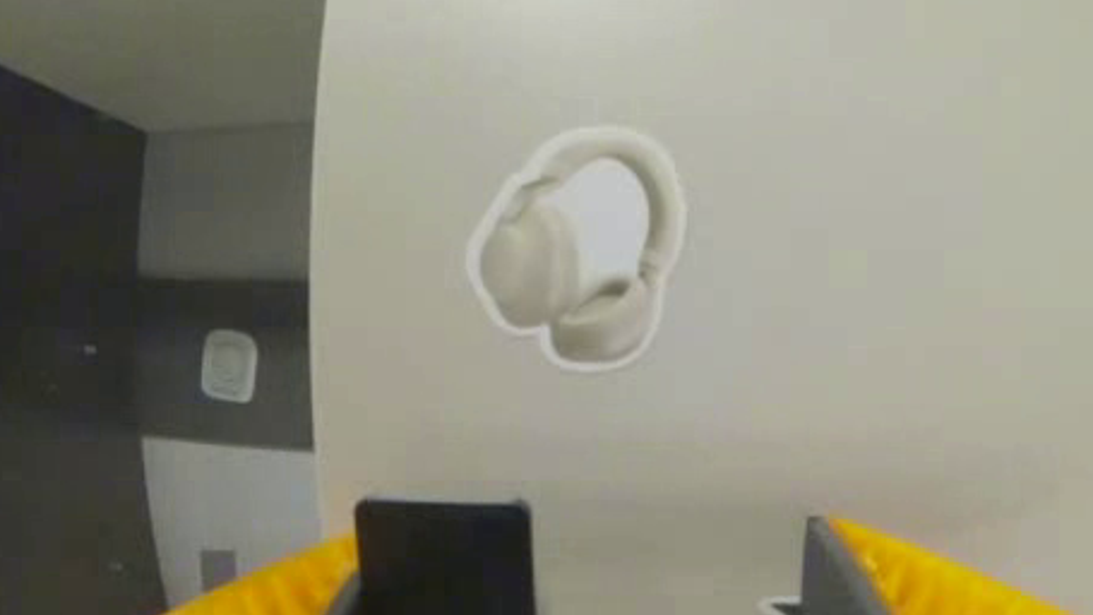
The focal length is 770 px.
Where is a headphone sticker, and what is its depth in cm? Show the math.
Position in the image: (560, 303)
Edges: (500, 186), (666, 292)
Size in pixels = sqrt((666 - 500)**2 + (292 - 186)**2) = 197 px
Real size ~ 4.2 cm
Depth = focal length * real size / size in pixels = 770 * 4.2 / 197 = 16.4 cm
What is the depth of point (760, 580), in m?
0.142
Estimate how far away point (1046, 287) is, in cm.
15.0
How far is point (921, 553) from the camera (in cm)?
12.0
